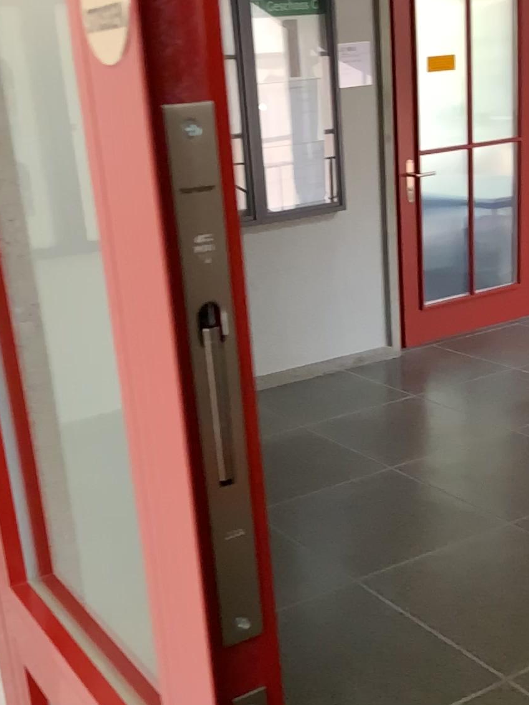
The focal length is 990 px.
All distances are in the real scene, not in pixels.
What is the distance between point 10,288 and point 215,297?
571 mm

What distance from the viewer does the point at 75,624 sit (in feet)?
3.15

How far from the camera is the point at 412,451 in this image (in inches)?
168

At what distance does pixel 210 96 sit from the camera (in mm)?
528

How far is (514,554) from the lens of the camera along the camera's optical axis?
3.29m

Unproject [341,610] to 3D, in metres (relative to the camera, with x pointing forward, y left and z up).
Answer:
(3.03, -0.24, -0.80)

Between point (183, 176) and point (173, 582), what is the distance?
24 cm

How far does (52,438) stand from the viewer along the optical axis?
1.14m

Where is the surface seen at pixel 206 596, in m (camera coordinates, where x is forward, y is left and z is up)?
(0.60, 0.04, -0.15)

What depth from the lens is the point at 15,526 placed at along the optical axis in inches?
40.0

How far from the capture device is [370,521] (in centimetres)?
362

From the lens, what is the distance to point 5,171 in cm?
111

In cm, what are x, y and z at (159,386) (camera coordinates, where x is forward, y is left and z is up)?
(56, 6, -2)

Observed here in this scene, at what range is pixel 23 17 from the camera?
1160 mm
